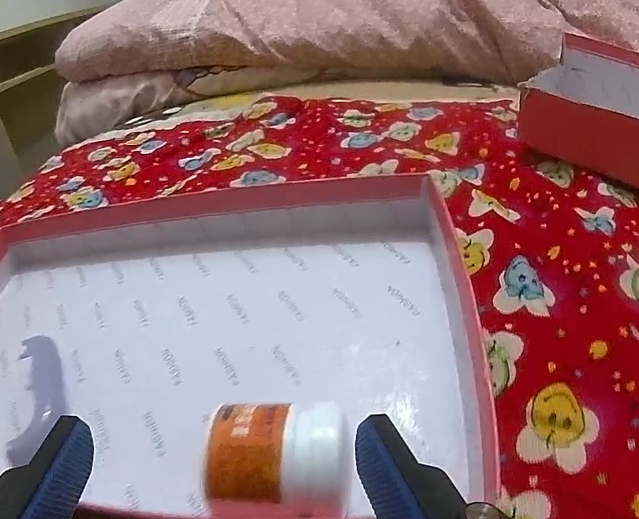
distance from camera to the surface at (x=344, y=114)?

From the viewpoint of this photo, the surface at (x=344, y=114) is 46.5 centimetres away.

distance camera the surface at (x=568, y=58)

From the lens, the surface at (x=568, y=58) is about 40.5 centimetres away.

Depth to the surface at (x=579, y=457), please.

The distance from the camera to the surface at (x=579, y=457) is 14.7 centimetres.

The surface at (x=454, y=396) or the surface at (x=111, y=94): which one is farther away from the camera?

Of the two, the surface at (x=454, y=396) and the surface at (x=111, y=94), the farther is the surface at (x=111, y=94).

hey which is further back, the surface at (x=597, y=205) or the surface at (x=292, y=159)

Looking at the surface at (x=597, y=205) and the surface at (x=292, y=159), the one further back is the surface at (x=292, y=159).

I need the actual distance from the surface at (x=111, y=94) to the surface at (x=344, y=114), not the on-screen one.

Measured in 3D, the distance from the surface at (x=111, y=94) to the surface at (x=344, y=114) is 46.8 centimetres.

